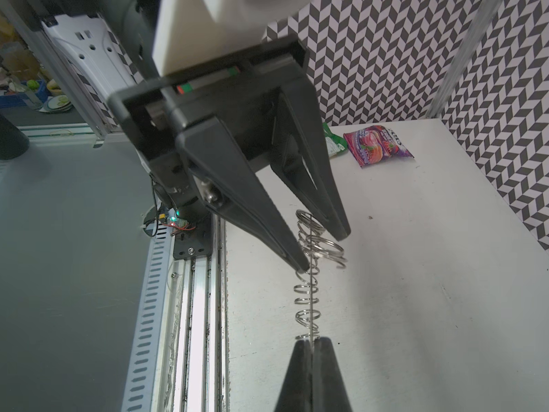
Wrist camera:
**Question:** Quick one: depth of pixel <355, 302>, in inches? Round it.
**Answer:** 16 inches

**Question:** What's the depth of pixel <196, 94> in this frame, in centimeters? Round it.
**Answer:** 11 centimeters

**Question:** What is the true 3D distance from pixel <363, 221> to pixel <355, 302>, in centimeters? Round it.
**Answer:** 17 centimeters

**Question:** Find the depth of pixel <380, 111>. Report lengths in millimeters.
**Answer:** 702 millimeters

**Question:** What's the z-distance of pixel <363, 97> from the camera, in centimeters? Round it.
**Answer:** 66 centimeters

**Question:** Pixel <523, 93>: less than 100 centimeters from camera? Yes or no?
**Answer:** yes

